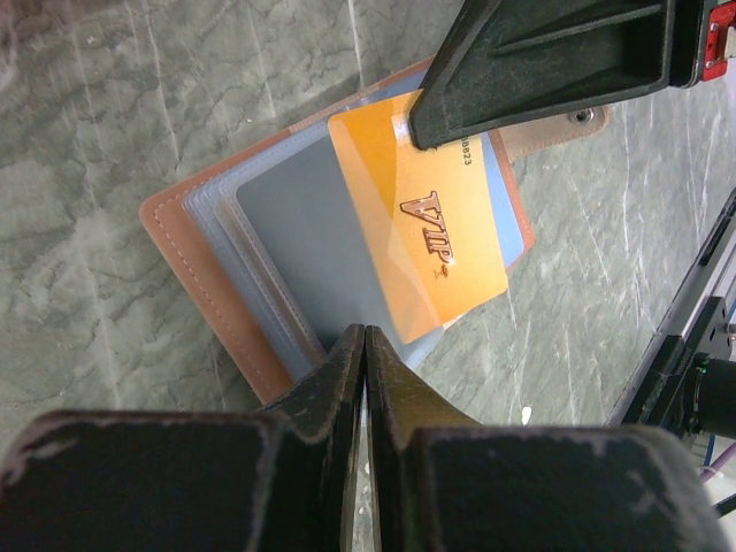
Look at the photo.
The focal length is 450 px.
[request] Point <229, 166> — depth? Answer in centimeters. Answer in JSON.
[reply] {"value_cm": 14.0}
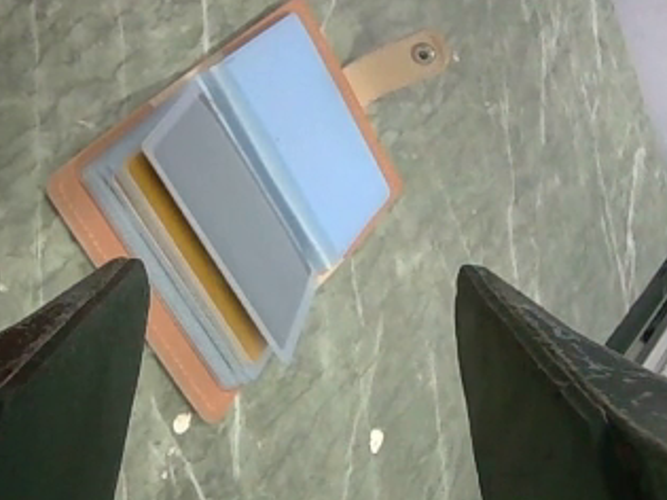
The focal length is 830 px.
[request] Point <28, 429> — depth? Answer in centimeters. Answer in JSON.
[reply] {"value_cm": 9.3}
